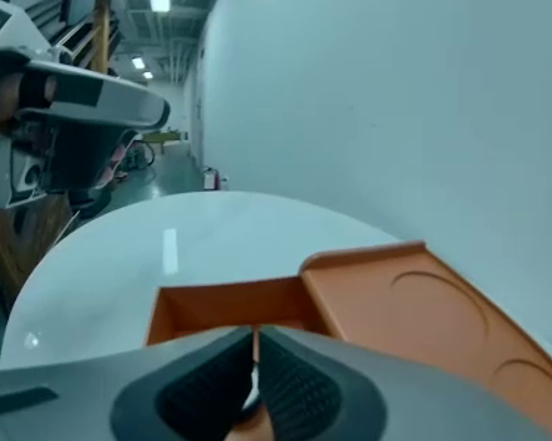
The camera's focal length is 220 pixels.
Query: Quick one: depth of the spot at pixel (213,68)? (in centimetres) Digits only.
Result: 186.6
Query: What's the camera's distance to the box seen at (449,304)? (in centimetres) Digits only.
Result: 14.6
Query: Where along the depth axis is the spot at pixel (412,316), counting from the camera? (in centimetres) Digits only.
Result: 13.7
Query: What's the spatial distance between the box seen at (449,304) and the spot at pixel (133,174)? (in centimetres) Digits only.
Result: 330.9
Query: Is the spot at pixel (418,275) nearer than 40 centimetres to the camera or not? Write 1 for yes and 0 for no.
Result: 1
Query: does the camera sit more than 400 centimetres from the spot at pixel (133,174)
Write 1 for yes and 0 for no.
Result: 0
